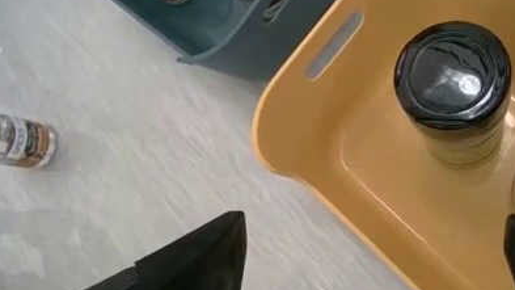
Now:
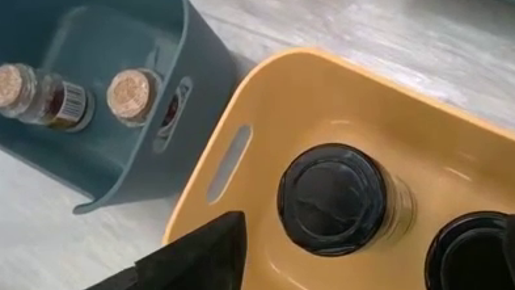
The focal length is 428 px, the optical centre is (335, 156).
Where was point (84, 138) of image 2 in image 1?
[184, 12]
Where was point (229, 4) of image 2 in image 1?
out of view
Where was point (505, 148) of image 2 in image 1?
out of view
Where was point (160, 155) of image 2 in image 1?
[265, 28]
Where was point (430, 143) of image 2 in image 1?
out of view
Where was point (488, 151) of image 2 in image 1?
out of view
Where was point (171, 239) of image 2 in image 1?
[266, 101]
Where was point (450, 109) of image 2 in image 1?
out of view
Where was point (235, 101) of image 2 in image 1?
out of view
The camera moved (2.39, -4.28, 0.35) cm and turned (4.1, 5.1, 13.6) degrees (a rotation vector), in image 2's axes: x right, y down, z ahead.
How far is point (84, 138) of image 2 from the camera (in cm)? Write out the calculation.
In image 1: (184, 12)
Lens distortion: small
Without the rotation = (184, 12) rotated by (-4.1, -5.1, -13.6) degrees = (116, 85)
Disparity in y = 85 − 138 = -53 px
Pixels from centre = 85 − 156 = -71 px
Depth = (focal length × move down − pixels from centre × move ahead) ÷ disparity = (428 × (-4.28) − (-71) × 0.35) ÷ (-53) = (-1831.84 − (-24.85)) ÷ (-53) = -1806.99 ÷ (-53) = 34.1 cm
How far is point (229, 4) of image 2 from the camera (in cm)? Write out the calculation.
In image 1: out of view, so can't triangulate
Estimated depth ≈ 32.5 cm
